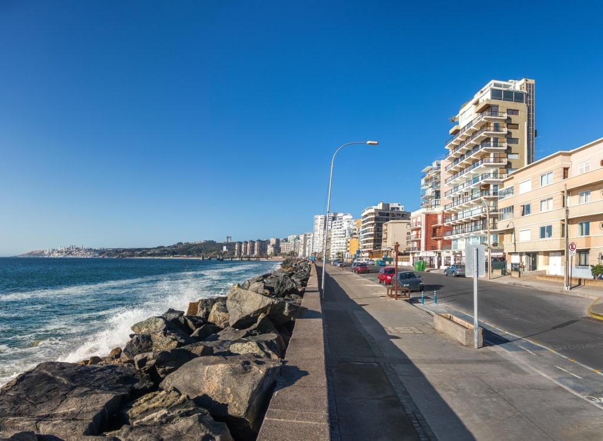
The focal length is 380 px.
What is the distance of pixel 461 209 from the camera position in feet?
199

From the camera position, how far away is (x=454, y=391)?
22.3 feet

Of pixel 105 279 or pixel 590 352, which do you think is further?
pixel 105 279

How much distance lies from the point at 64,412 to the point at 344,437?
3.63m

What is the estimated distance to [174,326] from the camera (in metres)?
10.7

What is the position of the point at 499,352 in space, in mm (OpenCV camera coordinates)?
(4991, 3322, 9672)

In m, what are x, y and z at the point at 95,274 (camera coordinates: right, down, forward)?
(-37.68, 9.92, 70.31)

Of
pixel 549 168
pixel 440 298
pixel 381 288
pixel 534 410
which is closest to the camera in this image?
pixel 534 410

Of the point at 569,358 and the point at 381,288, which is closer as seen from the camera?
the point at 569,358

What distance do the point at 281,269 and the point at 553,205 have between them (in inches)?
1216

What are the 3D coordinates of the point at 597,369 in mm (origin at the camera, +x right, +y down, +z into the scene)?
(6574, 3310, 8531)

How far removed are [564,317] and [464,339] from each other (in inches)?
349

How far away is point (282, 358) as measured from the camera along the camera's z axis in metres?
6.97

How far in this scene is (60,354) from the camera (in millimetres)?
13898

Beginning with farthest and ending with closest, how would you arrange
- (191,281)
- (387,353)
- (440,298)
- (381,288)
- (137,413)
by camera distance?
(191,281), (381,288), (440,298), (387,353), (137,413)

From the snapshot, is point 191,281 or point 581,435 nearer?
point 581,435

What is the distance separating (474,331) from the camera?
10078 mm

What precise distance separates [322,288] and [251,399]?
17970mm

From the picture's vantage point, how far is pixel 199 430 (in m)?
4.15

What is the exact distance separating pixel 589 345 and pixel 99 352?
15.9 m

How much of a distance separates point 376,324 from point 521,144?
169ft

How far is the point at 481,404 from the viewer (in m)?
6.23

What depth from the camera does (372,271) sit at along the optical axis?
188ft
